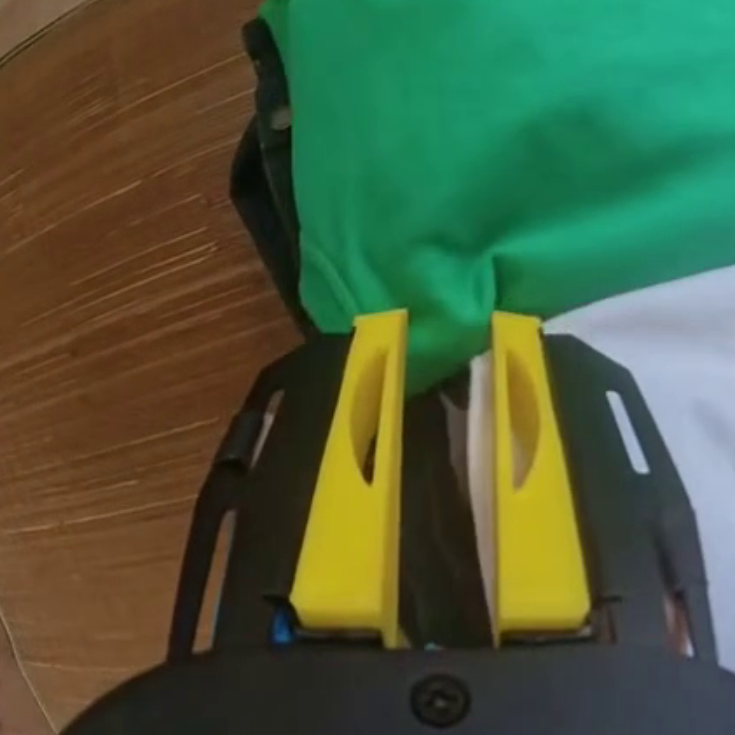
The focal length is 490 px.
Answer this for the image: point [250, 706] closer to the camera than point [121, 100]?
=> yes
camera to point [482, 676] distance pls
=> 2.0 in
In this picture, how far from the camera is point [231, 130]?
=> 12.4 in
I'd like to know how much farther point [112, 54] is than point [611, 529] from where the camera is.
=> 10.3 in
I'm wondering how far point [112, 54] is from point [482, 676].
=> 18.1 in
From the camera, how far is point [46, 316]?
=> 14.0 in
